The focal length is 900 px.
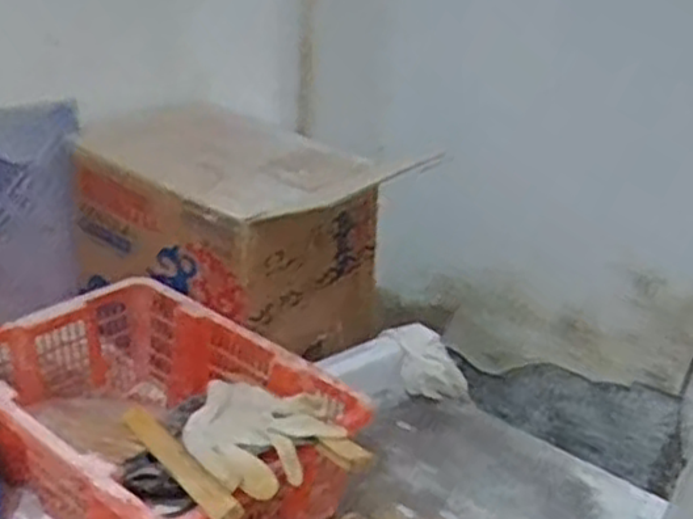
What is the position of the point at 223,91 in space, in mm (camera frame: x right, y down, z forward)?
(-173, -237, 1262)

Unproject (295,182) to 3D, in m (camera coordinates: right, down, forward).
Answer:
(-0.055, -0.084, 0.977)

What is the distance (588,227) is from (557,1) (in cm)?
36.5

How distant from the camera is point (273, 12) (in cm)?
117.1

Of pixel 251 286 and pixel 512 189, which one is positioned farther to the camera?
pixel 512 189

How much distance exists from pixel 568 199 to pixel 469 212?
17.0 cm

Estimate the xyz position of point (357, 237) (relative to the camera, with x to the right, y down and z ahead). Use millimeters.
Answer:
(13, -26, 1065)

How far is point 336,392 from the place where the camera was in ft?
2.776

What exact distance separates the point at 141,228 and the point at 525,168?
0.479 metres

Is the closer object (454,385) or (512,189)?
(454,385)

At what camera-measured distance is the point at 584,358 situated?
48.84 inches

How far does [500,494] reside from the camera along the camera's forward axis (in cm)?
91.1

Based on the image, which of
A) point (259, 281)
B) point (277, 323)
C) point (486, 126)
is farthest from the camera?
point (486, 126)

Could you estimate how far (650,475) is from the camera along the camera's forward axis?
48.31 inches

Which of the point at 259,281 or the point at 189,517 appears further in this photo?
the point at 259,281

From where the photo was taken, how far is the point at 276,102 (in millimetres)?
1242

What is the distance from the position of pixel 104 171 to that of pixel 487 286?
0.562 metres

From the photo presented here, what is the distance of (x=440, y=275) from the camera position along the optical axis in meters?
1.321

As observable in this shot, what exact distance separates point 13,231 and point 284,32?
0.428 meters

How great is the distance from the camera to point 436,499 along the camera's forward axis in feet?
3.009

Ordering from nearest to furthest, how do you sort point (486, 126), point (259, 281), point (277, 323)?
point (259, 281) < point (277, 323) < point (486, 126)

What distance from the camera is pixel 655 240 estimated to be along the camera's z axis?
1062mm

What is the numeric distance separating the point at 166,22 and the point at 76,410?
57.0cm
